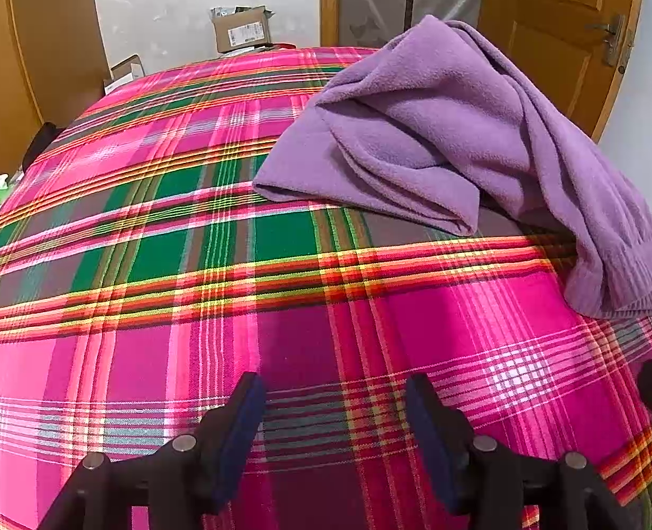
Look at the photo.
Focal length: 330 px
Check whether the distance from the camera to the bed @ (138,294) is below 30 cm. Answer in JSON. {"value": true}
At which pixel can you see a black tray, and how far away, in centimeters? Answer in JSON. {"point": null, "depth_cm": null}
